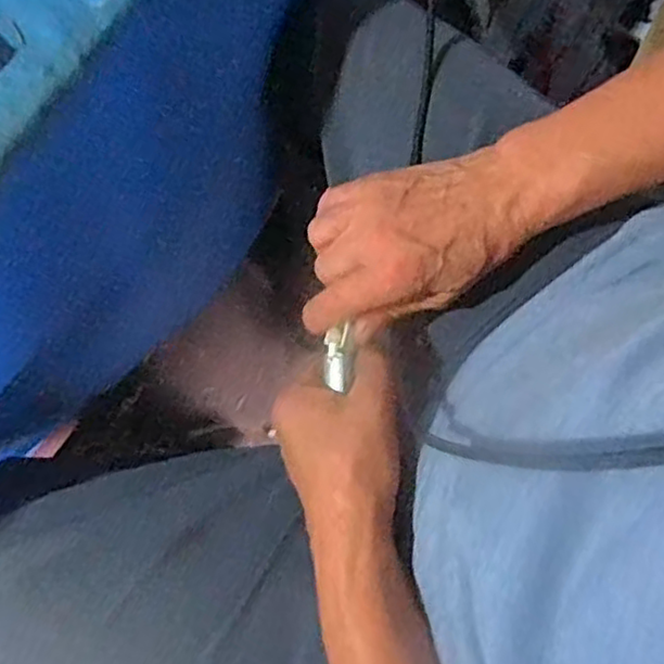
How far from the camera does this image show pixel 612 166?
36.7 centimetres

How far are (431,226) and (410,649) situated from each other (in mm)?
205

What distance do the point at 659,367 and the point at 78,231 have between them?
0.447 meters

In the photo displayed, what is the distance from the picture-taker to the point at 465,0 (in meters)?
0.940

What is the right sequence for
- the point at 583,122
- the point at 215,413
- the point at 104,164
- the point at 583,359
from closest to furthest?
the point at 583,359
the point at 583,122
the point at 104,164
the point at 215,413

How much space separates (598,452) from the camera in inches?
11.57

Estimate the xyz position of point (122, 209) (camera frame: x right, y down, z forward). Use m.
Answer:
(-0.177, -0.104, 0.604)

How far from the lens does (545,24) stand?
954 mm

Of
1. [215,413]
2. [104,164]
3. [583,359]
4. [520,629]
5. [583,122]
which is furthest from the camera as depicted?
[215,413]

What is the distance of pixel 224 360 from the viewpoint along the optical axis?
1.018 m

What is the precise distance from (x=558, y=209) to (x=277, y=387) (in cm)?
67.4

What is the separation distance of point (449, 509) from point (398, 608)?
2.12 inches

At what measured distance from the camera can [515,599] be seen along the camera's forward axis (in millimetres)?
292

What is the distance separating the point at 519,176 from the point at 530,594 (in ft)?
0.677

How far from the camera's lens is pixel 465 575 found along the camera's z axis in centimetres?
31.5

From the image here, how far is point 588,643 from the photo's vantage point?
277 millimetres

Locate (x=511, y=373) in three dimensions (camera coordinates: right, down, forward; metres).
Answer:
(0.086, 0.019, 0.351)

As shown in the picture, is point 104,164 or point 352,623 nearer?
point 352,623

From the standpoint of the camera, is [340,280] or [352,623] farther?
[340,280]

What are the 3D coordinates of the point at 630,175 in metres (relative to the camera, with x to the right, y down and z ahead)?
(0.153, -0.081, 0.368)

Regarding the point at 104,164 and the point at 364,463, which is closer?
the point at 364,463

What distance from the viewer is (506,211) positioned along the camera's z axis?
1.259 ft
